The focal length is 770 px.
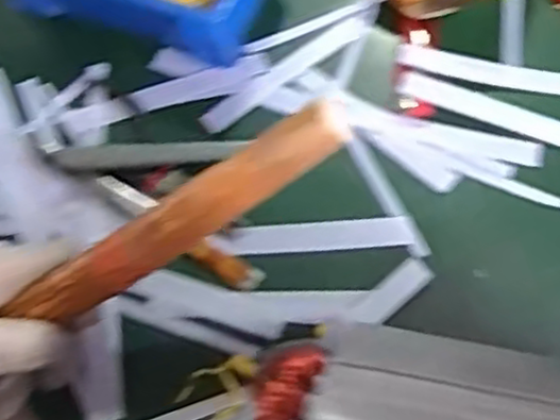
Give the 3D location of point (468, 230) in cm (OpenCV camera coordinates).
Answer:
(10.2, 1.1, 40.5)

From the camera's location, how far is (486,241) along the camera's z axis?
402 mm

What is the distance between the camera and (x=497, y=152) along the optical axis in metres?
0.417

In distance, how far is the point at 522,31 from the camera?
438 mm

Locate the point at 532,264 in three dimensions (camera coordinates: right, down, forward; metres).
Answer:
(0.134, 0.029, 0.393)

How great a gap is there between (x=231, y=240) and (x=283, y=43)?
0.127 meters

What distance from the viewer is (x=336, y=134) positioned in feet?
1.076

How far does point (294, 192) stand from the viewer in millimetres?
419

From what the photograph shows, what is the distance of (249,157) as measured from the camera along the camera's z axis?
1.090 feet

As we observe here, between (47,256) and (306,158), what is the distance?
0.129m

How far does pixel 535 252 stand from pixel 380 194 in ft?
0.292

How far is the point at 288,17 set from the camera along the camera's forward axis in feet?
1.553

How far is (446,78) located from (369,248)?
4.33 inches

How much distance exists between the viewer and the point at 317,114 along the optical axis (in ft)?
1.062

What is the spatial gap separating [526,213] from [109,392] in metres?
0.230

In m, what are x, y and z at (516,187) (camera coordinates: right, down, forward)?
(0.131, -0.012, 0.409)

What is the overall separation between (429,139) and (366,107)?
0.138 feet

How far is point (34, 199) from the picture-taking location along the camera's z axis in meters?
0.447
